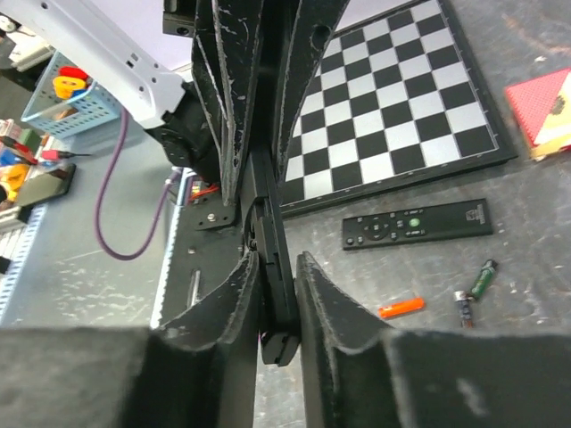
- Say whether the spot at <222, 410> sits closer to the lens than the spot at <335, 73> does.
= Yes
- the depth at the spot at <458, 23>, in m? Round it.
= 0.50
- Which is closer to where the photo was taken from, the spot at <13, 125> or the spot at <500, 114>?
= spot at <500, 114>
- Find the real distance, not the image one, between the spot at <299, 366> and the spot at <458, 23>. In m, please. Round it.
= 0.47
- So how far away from us is the spot at <79, 20> in this picture, in m? Round it.
= 0.37
- The spot at <299, 366> is how far from the camera, in m? Round it.
= 0.40
